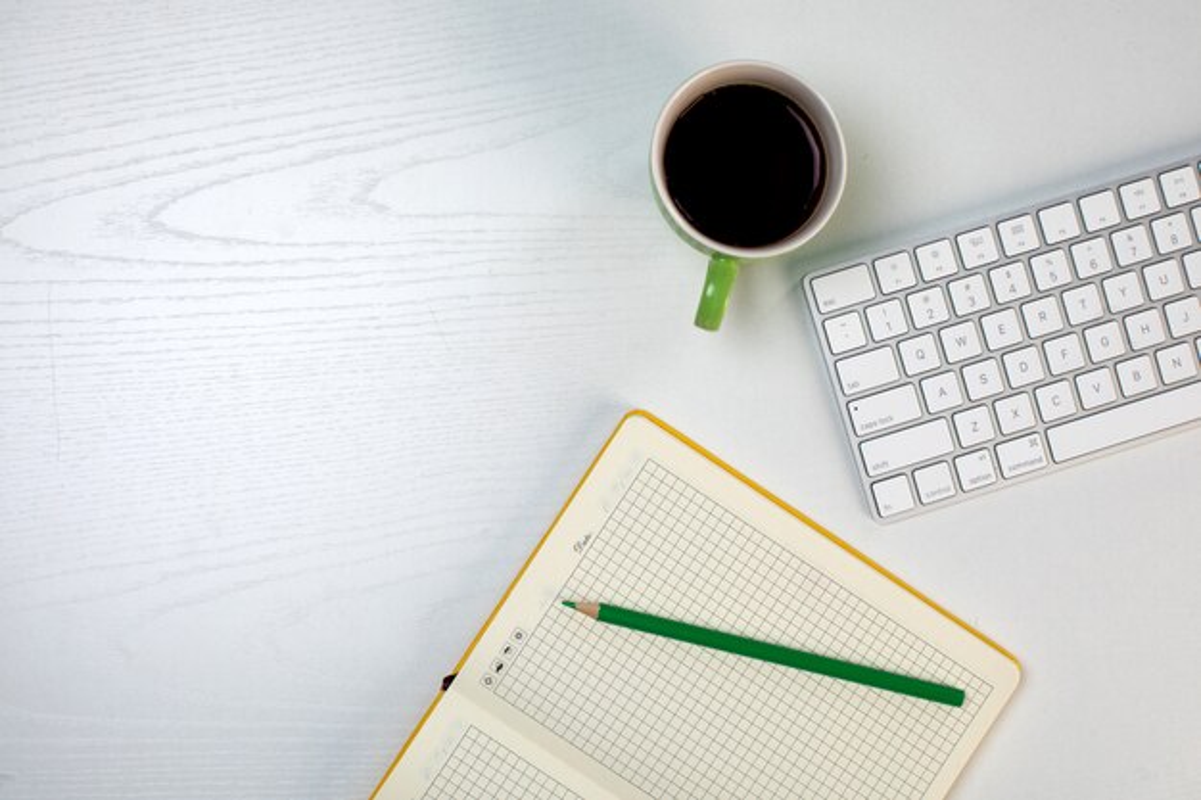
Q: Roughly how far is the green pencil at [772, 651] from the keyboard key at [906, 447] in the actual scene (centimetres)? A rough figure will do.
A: 11 centimetres
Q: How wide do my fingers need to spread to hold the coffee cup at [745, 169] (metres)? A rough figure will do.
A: 0.08 metres
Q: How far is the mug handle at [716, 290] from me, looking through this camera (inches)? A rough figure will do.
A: 24 inches
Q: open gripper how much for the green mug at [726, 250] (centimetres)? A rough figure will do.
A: 8 centimetres
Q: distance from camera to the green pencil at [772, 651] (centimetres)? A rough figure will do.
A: 65 centimetres
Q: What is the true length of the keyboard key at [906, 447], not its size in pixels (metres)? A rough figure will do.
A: 0.04 metres
